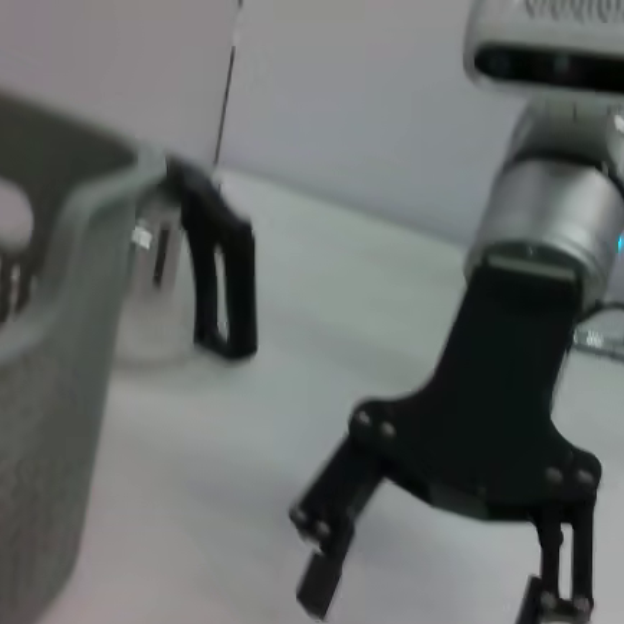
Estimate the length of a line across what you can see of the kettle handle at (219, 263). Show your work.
Real span ≈ 11.5 cm
Opposite edges: (201, 170), (238, 360)
Apparent span = √((238 − 201)² + (360 − 170)²) = 194 px
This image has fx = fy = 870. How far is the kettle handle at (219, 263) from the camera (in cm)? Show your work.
Distance = focal length × real span ÷ apparent span = 870 × 11.5 ÷ 194 = 51.6 cm
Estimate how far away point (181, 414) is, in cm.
51.4
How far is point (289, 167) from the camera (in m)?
0.930
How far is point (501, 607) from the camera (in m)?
0.430
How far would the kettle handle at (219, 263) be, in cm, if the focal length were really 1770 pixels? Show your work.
Distance = focal length × real span ÷ apparent span = 1770 × 11.5 ÷ 194 = 104.9 cm
